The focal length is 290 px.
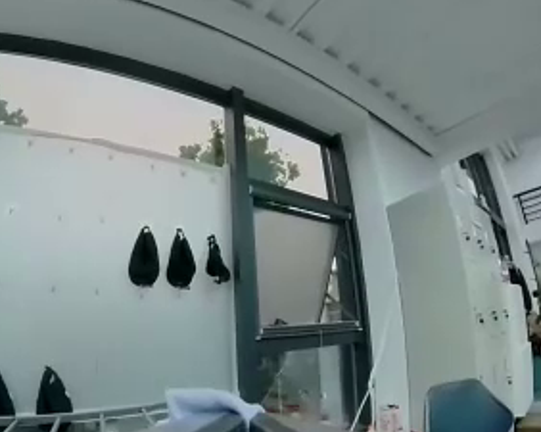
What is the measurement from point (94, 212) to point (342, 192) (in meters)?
1.630

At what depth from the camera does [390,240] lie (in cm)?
176.1

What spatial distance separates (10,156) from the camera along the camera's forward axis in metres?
1.005

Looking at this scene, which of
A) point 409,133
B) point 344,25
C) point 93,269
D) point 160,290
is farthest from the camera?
point 409,133

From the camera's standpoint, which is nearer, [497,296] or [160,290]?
[160,290]

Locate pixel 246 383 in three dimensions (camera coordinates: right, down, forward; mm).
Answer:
(-102, 750, 1170)

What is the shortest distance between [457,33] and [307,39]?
1038mm

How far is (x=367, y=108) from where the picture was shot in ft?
7.152

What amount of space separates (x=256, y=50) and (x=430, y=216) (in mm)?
1375

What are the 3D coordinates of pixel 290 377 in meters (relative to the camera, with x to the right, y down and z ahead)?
(0.128, 0.920, 1.508)

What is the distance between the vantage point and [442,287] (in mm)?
1419

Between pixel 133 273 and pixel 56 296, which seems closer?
pixel 56 296

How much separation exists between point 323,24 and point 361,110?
69.1cm

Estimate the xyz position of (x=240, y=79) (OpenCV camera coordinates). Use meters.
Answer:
(-0.175, -0.854, 1.779)

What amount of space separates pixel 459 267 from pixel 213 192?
53.03 inches

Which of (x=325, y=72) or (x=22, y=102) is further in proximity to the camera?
(x=325, y=72)

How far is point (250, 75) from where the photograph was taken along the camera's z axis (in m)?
1.766

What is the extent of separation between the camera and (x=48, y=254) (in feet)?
3.201

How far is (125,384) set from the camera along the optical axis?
95.4 centimetres

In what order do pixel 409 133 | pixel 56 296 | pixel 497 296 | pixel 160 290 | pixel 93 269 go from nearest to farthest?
pixel 56 296, pixel 93 269, pixel 160 290, pixel 497 296, pixel 409 133

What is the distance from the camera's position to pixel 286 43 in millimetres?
1756

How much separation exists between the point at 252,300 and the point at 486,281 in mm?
1369

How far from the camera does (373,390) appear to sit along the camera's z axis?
1513 millimetres
